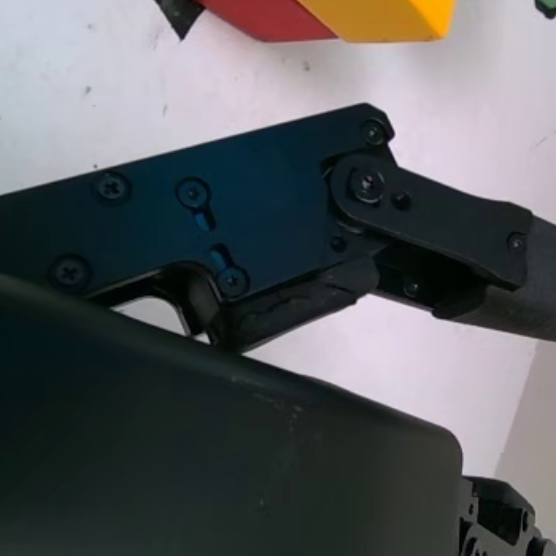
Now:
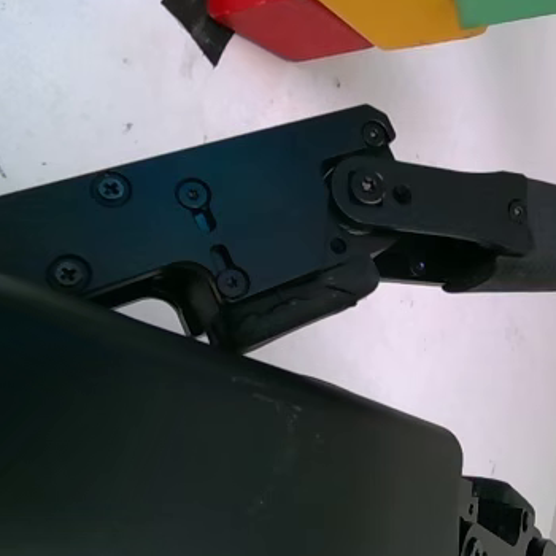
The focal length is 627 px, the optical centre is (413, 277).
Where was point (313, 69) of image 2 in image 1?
[282, 50]
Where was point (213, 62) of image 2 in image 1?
[181, 35]
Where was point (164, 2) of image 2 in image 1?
out of view
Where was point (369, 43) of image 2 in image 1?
[334, 34]
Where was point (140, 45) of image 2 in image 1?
[107, 12]
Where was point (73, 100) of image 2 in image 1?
[34, 60]
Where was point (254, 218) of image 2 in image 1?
on the gripper
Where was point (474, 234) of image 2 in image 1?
moved
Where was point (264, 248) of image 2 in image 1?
on the gripper
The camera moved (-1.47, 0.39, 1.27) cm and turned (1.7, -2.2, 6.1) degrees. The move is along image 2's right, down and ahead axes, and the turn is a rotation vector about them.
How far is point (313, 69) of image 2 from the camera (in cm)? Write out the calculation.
Same point in image 1: (282, 50)
Lens distortion: small
Without the rotation = (282, 50) rotated by (-1.7, 2.2, -6.1) degrees = (286, 86)
Shift in x = 286 − 313 = -27 px
Pixels from centre = 286 − 413 = -127 px
Depth = (focal length × move right − pixels from centre × move ahead) / shift = (627 × (-1.47) − (-127) × 1.27) / (-27) = (-921.69 − (-161.29)) / (-27) = -760.4 / (-27) = 28.2 cm
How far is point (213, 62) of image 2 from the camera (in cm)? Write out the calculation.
Same point in image 1: (181, 35)
Lens distortion: small
Without the rotation = (181, 35) rotated by (-1.7, 2.2, -6.1) degrees = (187, 83)
Shift in x = 187 − 213 = -26 px
Pixels from centre = 187 − 413 = -226 px
Depth = (focal length × move right − pixels from centre × move ahead) / shift = (627 × (-1.47) − (-226) × 1.27) / (-26) = (-921.69 − (-287.02)) / (-26) = -634.67 / (-26) = 24.4 cm
